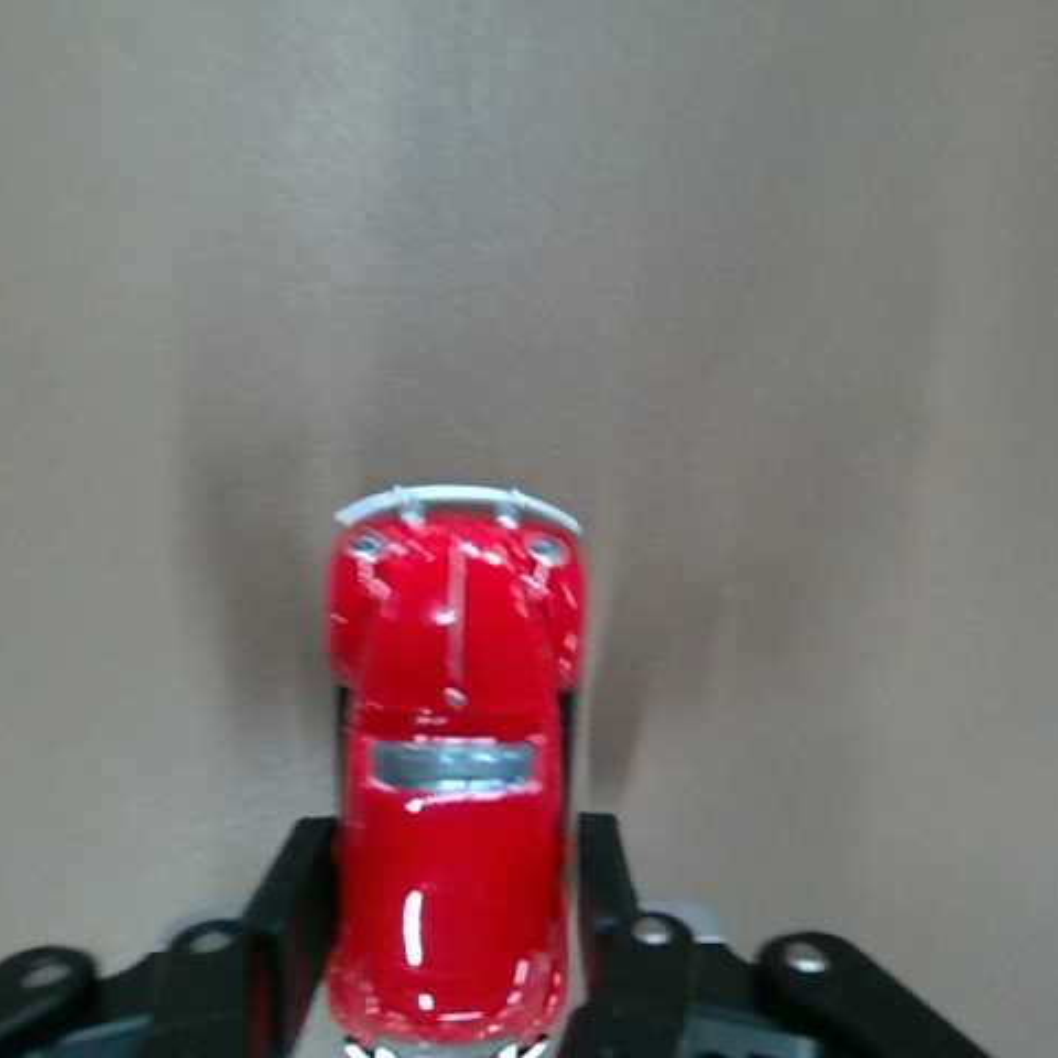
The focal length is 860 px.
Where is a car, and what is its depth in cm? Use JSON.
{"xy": [455, 616], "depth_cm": 13.1}
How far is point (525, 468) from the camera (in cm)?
16.1
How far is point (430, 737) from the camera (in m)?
0.13
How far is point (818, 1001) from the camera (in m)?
0.10
